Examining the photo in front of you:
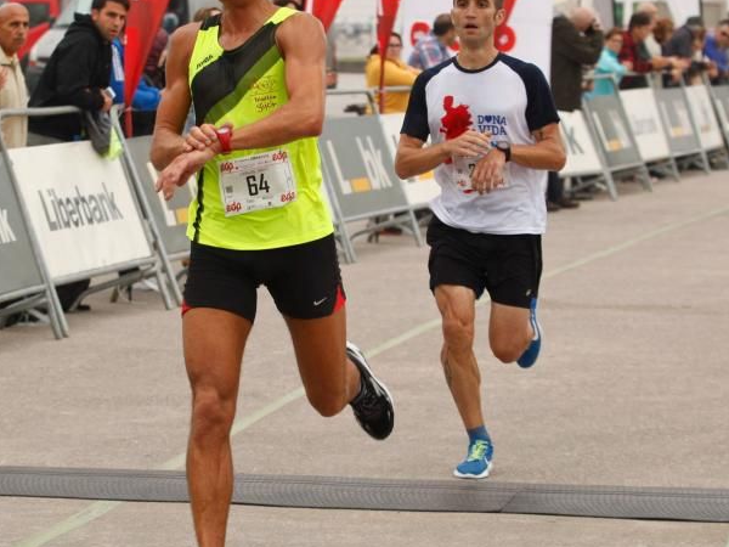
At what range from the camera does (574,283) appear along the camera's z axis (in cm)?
1336

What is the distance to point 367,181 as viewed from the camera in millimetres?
15326

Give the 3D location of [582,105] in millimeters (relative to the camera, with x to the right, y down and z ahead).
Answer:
(2136, -1649, 19904)

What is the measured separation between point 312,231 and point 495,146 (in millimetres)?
1635

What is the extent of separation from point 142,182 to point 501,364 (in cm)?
323

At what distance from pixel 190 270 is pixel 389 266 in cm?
870

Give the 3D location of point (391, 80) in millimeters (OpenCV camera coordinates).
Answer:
(232, -1633, 17273)

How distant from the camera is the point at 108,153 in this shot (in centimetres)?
1198

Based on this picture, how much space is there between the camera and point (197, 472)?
5.39m

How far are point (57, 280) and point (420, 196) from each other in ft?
17.8

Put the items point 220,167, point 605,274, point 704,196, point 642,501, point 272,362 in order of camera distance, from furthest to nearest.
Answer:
point 704,196 → point 605,274 → point 272,362 → point 642,501 → point 220,167

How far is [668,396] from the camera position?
9014 mm

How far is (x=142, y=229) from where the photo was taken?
12262 mm

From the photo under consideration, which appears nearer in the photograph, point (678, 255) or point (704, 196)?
point (678, 255)

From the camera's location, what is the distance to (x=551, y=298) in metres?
12.6

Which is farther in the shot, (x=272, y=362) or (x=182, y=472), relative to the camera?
(x=272, y=362)

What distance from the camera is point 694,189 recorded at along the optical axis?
2162 cm

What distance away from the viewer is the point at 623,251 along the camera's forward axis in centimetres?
1539

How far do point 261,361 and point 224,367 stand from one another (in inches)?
187

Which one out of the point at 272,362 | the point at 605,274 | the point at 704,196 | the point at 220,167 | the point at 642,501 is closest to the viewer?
the point at 220,167

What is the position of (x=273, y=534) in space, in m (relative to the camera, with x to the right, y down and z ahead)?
(-0.29, 0.82, 6.45)

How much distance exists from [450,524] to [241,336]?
4.27 ft

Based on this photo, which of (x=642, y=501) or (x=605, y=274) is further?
(x=605, y=274)
